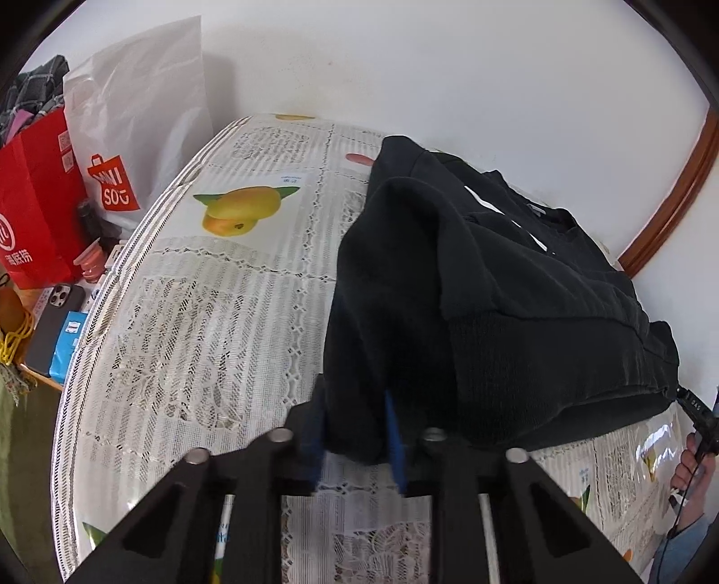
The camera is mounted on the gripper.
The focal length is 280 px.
(1) I need to know which of the spot at x=395, y=492 and the table at x=202, y=315 is farther from the camera.
Solution: the table at x=202, y=315
(2) What is the distance between the spot at x=541, y=462 and the spot at x=250, y=124, measured point to point in mm? A rough figure will do.
Solution: approximately 458 mm
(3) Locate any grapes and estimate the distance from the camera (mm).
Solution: no grapes in view
(4) Is the spot at x=289, y=143 less than 100 mm out from the lens?
Solution: nope
